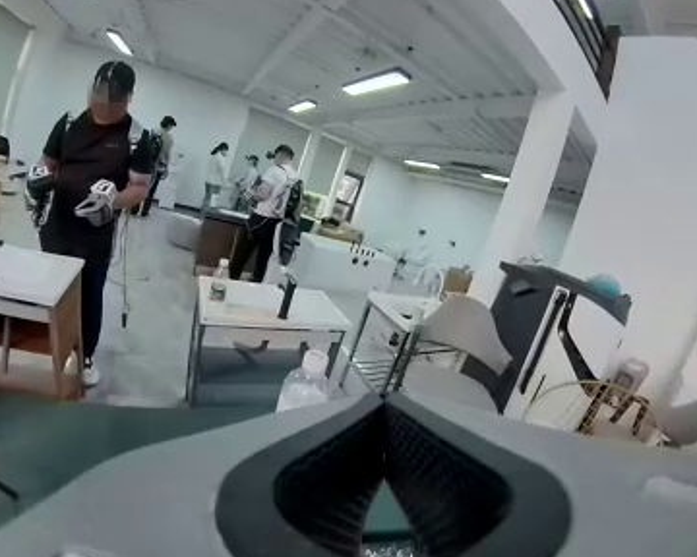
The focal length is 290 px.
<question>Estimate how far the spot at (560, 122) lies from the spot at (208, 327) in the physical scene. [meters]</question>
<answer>2.47</answer>
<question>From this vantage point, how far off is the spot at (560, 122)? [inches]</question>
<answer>62</answer>
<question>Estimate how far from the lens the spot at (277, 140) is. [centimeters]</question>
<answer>491</answer>
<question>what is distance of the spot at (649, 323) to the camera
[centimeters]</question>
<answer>156</answer>
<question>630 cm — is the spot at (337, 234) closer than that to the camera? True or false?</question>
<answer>True</answer>
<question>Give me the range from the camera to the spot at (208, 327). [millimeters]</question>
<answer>1151</answer>
